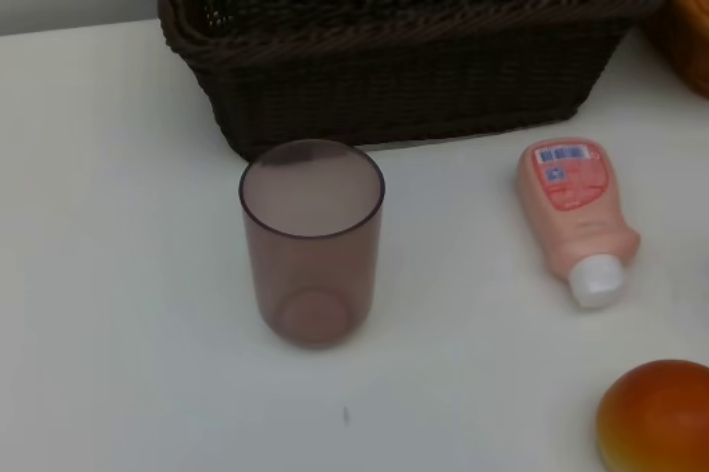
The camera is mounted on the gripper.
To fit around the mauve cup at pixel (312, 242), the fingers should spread 6.3 cm.
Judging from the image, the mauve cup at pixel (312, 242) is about 10.7 cm long.
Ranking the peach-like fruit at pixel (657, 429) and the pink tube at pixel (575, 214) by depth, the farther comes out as the pink tube.
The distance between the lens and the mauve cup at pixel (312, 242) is 35.8 cm.
